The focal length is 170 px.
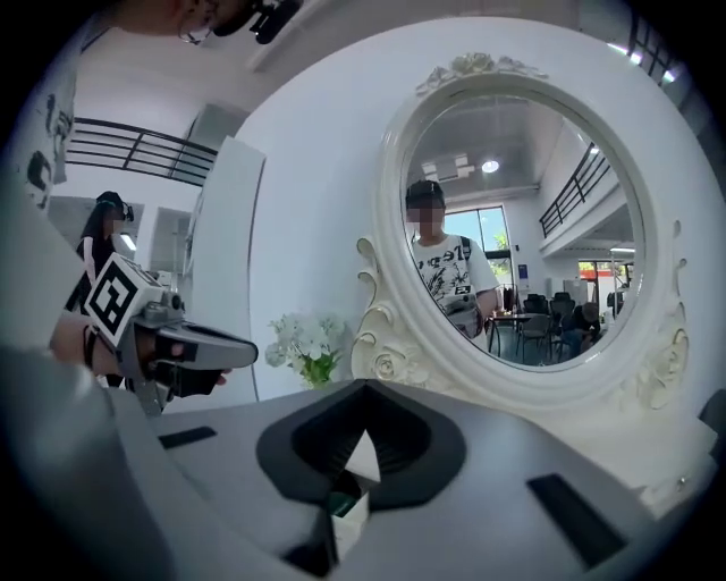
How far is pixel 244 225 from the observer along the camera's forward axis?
68.8 cm

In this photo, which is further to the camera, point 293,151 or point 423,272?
point 293,151

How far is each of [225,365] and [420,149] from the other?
1.554ft

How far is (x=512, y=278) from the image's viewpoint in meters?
0.22

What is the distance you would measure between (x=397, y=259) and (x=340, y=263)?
0.18m

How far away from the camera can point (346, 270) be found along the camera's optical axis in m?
0.40

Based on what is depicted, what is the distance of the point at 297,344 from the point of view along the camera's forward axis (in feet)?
0.86

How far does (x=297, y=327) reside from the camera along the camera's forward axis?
28.0cm

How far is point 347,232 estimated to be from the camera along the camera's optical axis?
39.8cm

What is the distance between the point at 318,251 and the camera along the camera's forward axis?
1.490 ft

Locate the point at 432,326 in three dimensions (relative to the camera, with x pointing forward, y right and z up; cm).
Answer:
(23.5, 9.7, -4.5)

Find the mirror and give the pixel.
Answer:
(522, 226)

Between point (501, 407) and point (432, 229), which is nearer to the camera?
point (501, 407)

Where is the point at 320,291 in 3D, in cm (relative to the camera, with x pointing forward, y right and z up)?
(44.9, -12.1, 1.1)

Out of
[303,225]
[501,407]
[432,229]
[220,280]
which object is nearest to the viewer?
[501,407]

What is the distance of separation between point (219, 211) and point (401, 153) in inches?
31.03

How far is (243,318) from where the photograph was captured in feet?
2.28

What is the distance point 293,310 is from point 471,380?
493mm
